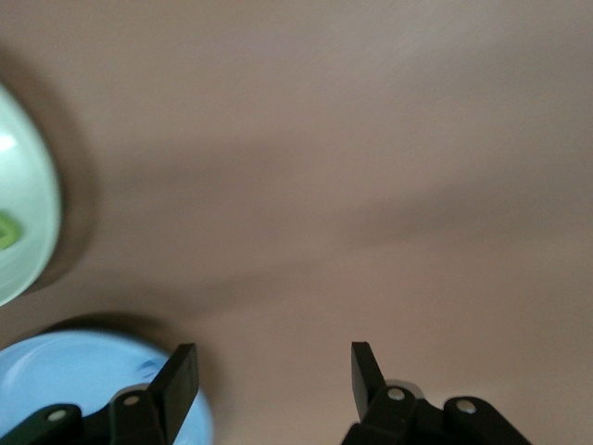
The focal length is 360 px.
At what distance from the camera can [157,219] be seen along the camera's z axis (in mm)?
269

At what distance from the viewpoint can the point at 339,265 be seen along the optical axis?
29.1 centimetres

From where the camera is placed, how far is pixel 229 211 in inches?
10.67

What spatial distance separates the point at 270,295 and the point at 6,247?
0.196 metres

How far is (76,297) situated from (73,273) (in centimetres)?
2.1

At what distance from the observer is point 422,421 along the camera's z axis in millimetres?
104

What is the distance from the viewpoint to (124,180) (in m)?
0.259

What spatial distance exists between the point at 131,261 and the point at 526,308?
338 mm

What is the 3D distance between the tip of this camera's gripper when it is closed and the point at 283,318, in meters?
0.140

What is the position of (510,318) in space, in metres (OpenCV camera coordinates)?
(0.190, 0.084, 0.318)

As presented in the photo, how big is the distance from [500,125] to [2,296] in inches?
15.04

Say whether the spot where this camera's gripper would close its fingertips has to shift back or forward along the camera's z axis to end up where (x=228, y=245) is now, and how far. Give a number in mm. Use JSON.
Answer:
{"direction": "forward", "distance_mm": 115}

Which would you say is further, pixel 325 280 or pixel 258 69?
pixel 325 280

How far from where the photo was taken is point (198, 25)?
23.1 centimetres

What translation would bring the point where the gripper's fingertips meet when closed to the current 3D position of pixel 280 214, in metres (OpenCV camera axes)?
(-0.003, -0.067, 0.111)

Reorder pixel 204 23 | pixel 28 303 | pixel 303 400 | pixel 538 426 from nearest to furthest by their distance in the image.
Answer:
pixel 204 23, pixel 28 303, pixel 303 400, pixel 538 426

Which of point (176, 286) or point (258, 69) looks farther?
point (176, 286)

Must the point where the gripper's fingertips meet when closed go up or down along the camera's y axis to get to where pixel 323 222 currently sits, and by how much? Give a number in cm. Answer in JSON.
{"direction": "up", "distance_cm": 6.1}

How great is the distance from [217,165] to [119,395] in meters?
0.177

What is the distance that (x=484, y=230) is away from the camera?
0.289 meters

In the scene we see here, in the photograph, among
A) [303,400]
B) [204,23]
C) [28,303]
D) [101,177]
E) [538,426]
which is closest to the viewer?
[204,23]

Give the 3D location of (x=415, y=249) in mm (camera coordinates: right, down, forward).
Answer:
(95, 21, 291)

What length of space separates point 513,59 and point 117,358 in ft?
1.250

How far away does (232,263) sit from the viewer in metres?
0.284

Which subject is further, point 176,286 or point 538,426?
point 538,426

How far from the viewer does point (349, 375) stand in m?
0.325

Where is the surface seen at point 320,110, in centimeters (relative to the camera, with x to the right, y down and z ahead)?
(1.5, -8.0, 25.2)
